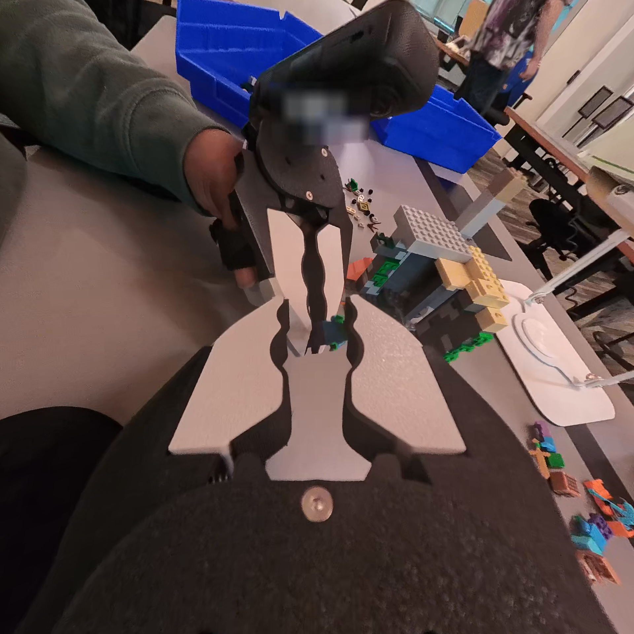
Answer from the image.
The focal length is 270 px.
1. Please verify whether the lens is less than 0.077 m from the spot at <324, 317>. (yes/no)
no
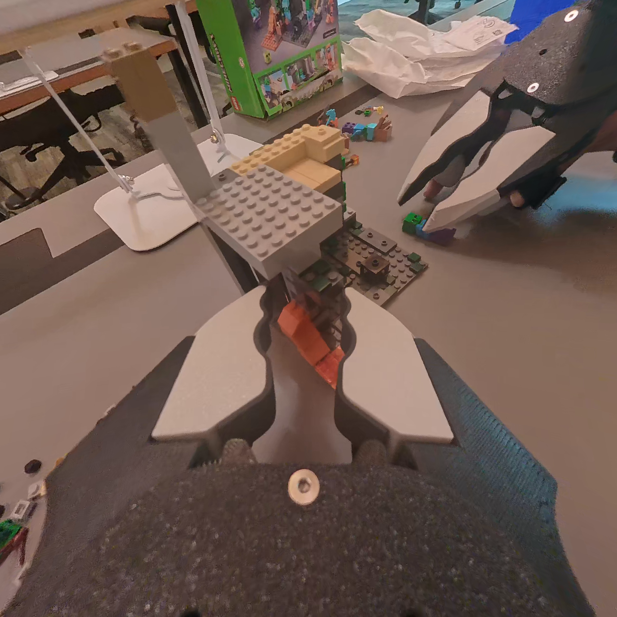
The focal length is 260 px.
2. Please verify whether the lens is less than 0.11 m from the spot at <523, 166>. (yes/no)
no
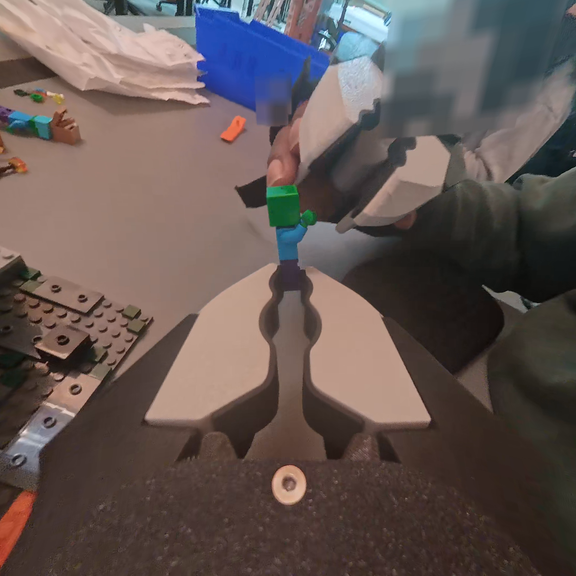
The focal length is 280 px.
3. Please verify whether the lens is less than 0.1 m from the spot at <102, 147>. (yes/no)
no
